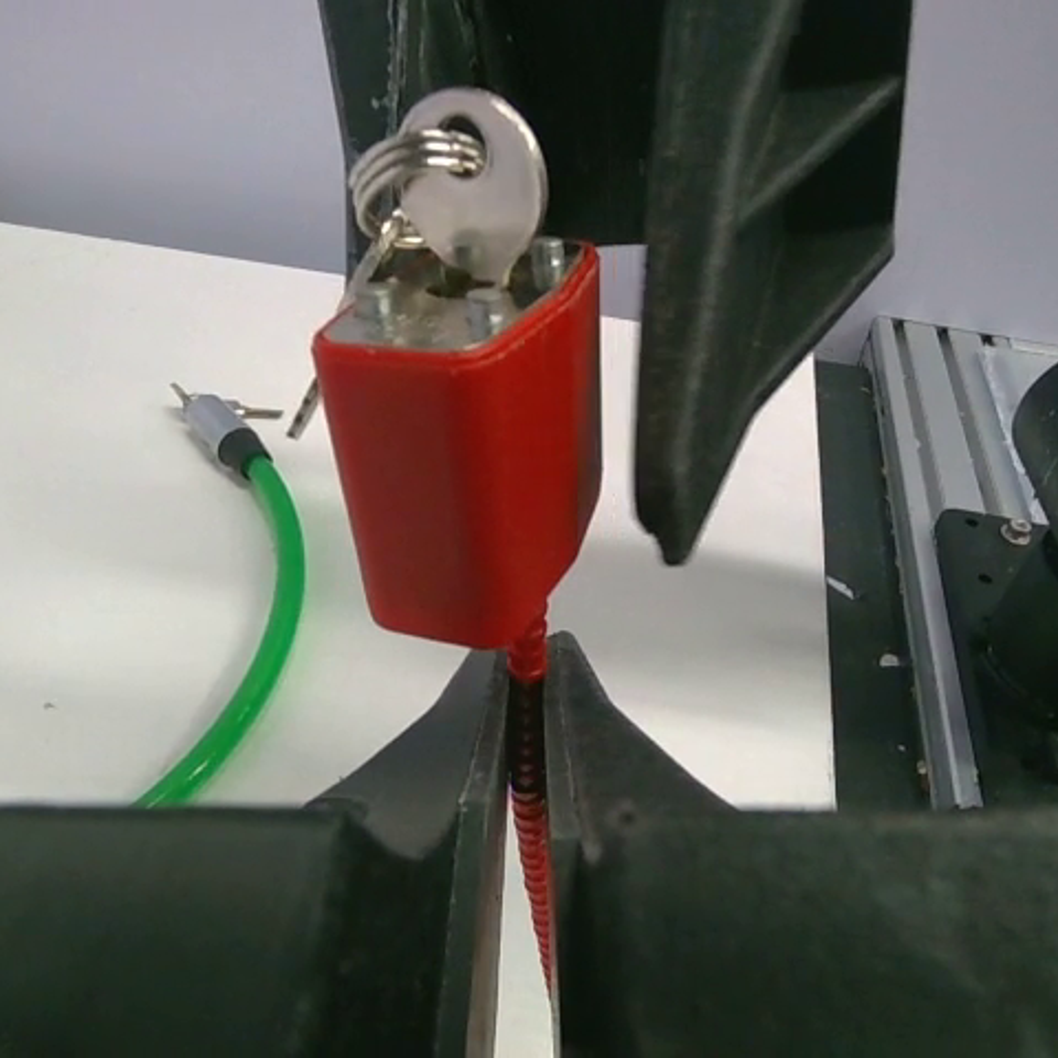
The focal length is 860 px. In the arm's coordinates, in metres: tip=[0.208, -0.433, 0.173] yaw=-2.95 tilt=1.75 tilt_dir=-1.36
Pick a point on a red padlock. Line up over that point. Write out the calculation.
Red padlock: at (461, 395)
Where the gripper would land: (490, 1018)
Gap right in the image ≈ -0.009 m
Gap up in the image ≈ -0.038 m (as if seen from straight overhead; perspective puts the point's pixel above the landing spot)
Image right, in the arm's axes = (cos(yaw), sin(yaw)) = (cos(-2.95), sin(-2.95)) = (-0.982, -0.190)
Image up, in the arm's axes = (-sin(yaw), cos(yaw)) = (0.190, -0.982)
Move = gap right · image right + gap up · image up = -0.009 · (-0.982, -0.190) + (-0.038) · (0.190, -0.982) = (0.002, 0.039) m
Target = tip + move = (0.208, -0.433) + (0.002, 0.039) = (0.210, -0.394) m
Distance to move = √(0.002² + 0.039²) = 0.039 m
Lined up before moving (within 0.02 m)? 0.039 ≥ 0.02, so no
